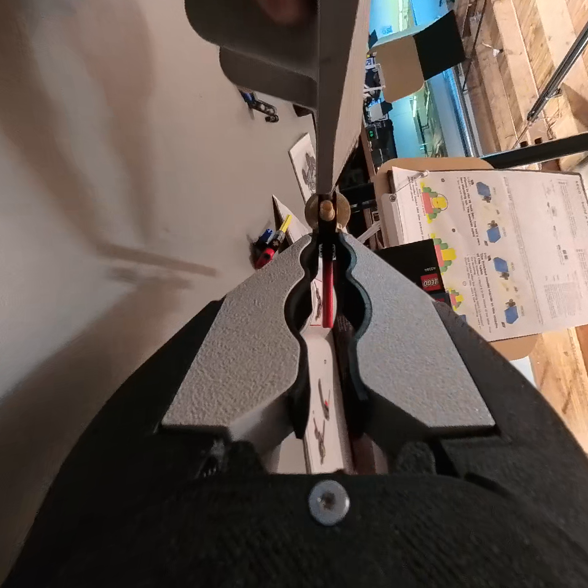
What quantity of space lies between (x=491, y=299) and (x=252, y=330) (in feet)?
1.744

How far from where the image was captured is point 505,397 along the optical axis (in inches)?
2.62

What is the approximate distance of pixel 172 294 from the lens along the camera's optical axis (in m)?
0.151

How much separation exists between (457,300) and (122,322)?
1.596 feet

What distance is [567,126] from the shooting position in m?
4.071

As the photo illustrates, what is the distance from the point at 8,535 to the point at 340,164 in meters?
0.130

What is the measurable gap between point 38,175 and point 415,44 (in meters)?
2.265

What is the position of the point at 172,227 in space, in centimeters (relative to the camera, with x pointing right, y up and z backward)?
(-5.3, 3.1, -15.7)

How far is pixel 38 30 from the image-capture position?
0.359ft

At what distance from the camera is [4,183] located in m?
0.095

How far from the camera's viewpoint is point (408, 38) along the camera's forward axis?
1.756m

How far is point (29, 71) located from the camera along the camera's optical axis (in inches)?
4.14

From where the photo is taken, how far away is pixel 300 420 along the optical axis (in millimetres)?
81

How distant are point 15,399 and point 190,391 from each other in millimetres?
48

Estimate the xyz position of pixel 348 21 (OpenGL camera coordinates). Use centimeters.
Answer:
(1.6, 8.0, -9.1)

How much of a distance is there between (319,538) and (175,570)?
0.018 metres

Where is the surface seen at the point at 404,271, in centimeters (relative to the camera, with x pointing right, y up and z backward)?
(13.6, 2.9, -39.9)

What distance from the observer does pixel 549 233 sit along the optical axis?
0.548 metres
